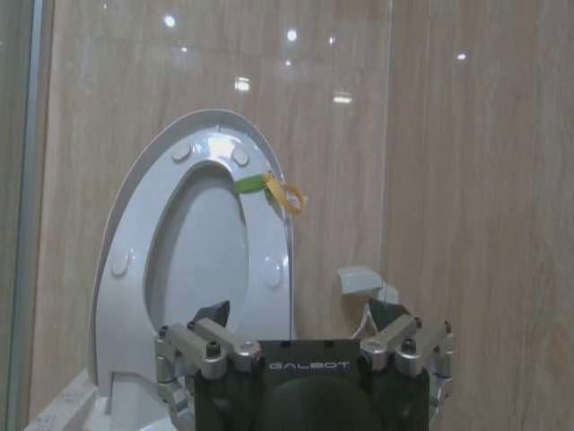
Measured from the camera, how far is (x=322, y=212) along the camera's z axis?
0.95 m

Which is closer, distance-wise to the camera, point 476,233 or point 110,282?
point 476,233

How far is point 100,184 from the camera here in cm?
91.8

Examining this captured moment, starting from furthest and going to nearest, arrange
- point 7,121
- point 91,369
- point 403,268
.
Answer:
1. point 7,121
2. point 403,268
3. point 91,369

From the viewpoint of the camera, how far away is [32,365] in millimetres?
884

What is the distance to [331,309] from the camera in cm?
94.4

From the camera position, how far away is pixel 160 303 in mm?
594

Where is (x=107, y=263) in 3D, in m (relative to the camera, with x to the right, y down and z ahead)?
(-0.366, 0.071, 0.575)

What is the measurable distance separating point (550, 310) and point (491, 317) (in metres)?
0.10

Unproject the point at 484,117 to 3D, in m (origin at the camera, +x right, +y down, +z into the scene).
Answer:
(0.328, -0.125, 0.478)

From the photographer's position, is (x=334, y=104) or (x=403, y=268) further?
(x=334, y=104)

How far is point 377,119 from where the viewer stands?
3.109 ft

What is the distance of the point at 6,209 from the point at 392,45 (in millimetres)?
1233

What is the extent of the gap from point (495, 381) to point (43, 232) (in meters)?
1.20

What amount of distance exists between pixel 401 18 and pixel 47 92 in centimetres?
112.9

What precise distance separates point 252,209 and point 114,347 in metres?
0.33

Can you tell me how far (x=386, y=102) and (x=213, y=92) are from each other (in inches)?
22.28

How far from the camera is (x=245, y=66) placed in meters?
0.93

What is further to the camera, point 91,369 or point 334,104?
point 334,104

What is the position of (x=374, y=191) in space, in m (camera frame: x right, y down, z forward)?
(0.281, -0.062, 0.952)

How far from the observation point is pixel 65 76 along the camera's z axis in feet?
3.03

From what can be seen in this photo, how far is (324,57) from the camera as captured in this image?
939mm

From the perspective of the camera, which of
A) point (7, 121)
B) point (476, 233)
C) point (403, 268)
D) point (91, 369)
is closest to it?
point (476, 233)
